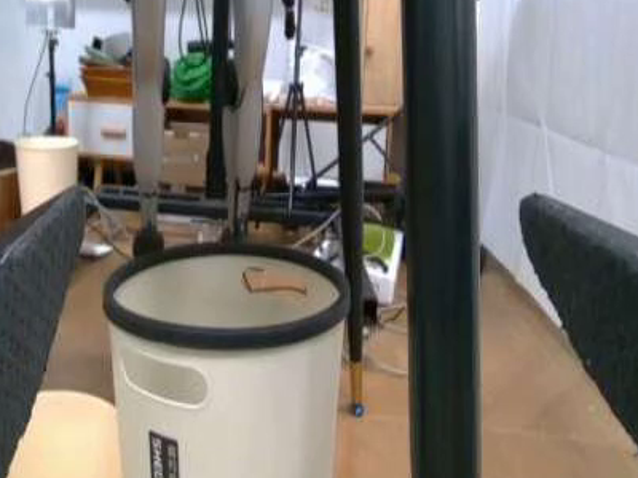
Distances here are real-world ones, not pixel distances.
Between the spot at (281, 309) and the spot at (554, 90), the distance is 4.0 feet.
Looking at the spot at (378, 26) and the spot at (27, 61), the camera sits closer to the spot at (378, 26).
The photo places the spot at (554, 90) at a depth of 4.9 feet.
